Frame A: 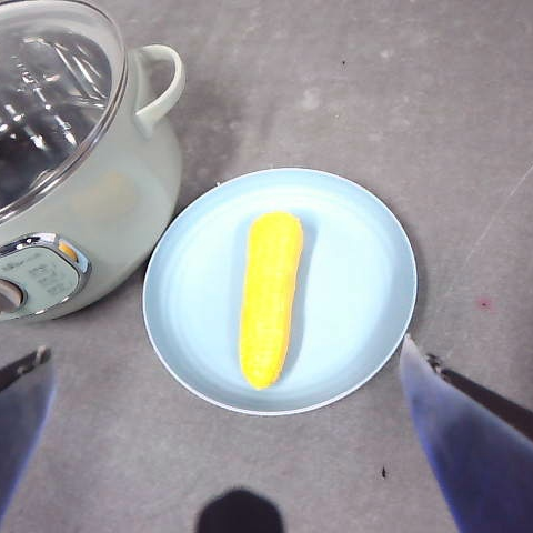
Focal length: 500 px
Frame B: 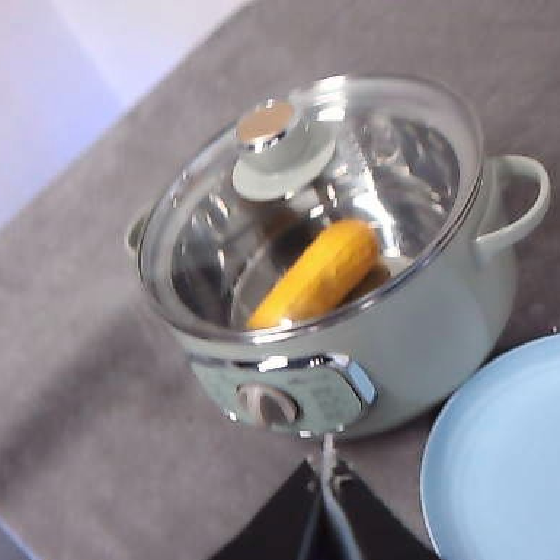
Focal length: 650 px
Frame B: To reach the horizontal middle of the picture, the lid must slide left.
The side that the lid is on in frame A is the left.
